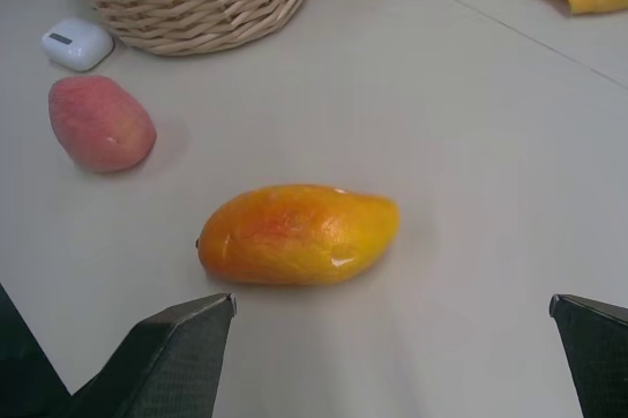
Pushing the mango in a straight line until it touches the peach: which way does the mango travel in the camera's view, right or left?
Left.
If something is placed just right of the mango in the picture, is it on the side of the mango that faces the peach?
No.
